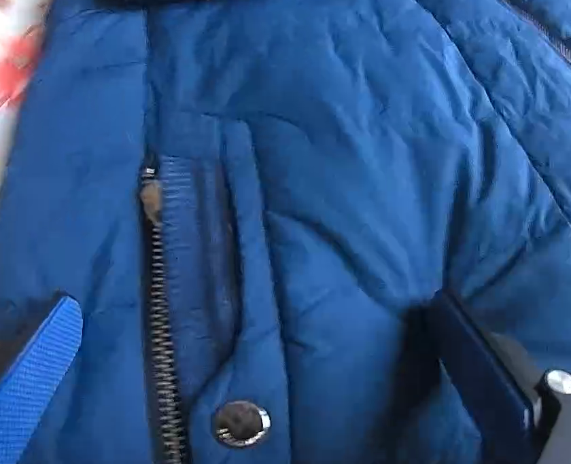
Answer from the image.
- viewer distance to the point at 113,451 (millimeters): 92
- sensor-to-point at 55,419 distance (millimeters): 94
- foreground pick, the point at 365,378 vs the point at 433,193: point at 365,378
